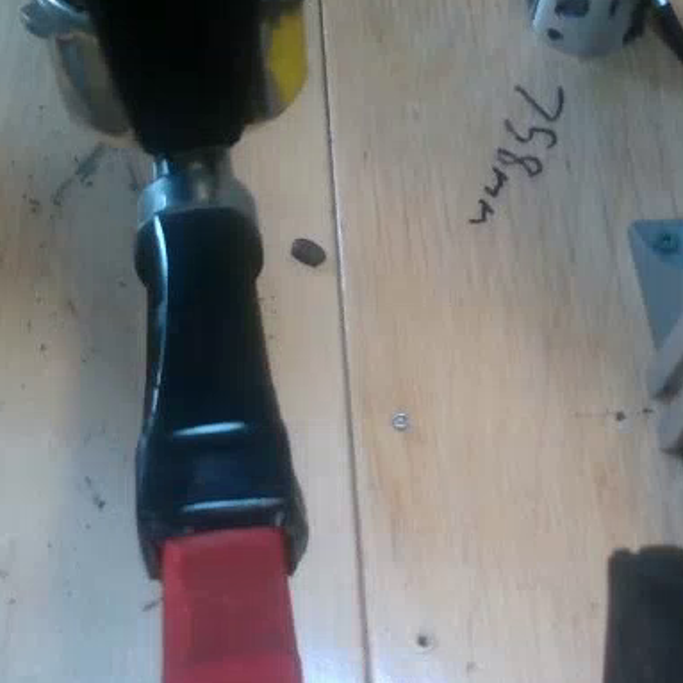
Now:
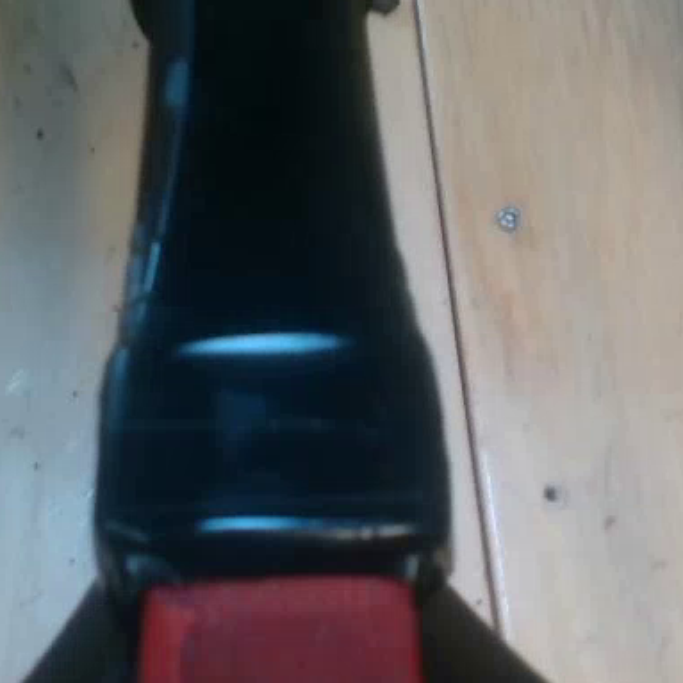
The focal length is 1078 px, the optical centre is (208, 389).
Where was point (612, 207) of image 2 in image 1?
[484, 415]
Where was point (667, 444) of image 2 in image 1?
[521, 606]
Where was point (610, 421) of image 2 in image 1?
[475, 584]
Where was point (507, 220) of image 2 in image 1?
[399, 422]
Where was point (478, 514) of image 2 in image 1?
[363, 655]
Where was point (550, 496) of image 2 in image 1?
[422, 643]
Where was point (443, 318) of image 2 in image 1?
[345, 496]
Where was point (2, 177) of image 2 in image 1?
[13, 377]
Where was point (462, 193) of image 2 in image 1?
[366, 400]
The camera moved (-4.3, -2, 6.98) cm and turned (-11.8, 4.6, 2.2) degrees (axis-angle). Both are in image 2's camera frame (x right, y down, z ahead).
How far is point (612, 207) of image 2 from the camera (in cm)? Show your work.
Same point in image 1: (484, 415)
Lens distortion: small
Without the rotation = (484, 415) rotated by (11.8, -4.6, -2.2) degrees = (394, 183)
Disparity in x = 394 - 612 = -218 px
Pixels from centre = 394 - 208 = 186 px
Depth = (focal length · move right - pixels from centre · move ahead) / disparity = (1078 · (-4.3) - 186 · 6.98) / (-218) = (-4635.4 - 1298.28) / (-218) = -5933.68 / (-218) = 27.2 cm
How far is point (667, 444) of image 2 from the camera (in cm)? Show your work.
Same point in image 1: (521, 606)
Lens distortion: small
Without the rotation = (521, 606) rotated by (11.8, -4.6, -2.2) degrees = (428, 369)
Disparity in x = 428 - 667 = -239 px
Pixels from centre = 428 - 208 = 220 px
Depth = (focal length · move right - pixels from centre · move ahead) / disparity = (1078 · (-4.3) - 220 · 6.98) / (-239) = (-4635.4 - 1535.6) / (-239) = -6171 / (-239) = 25.8 cm
